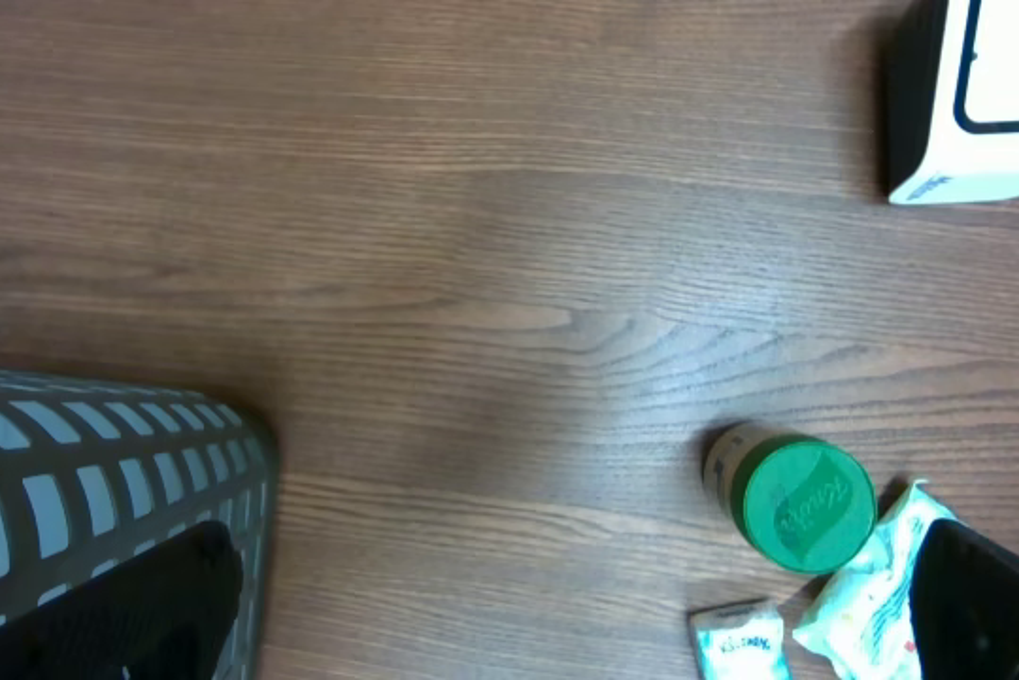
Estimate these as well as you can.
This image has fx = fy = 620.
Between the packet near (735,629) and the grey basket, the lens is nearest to the grey basket.
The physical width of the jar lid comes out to 6.4 centimeters.
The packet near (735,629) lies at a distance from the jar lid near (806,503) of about 10.6 centimeters.
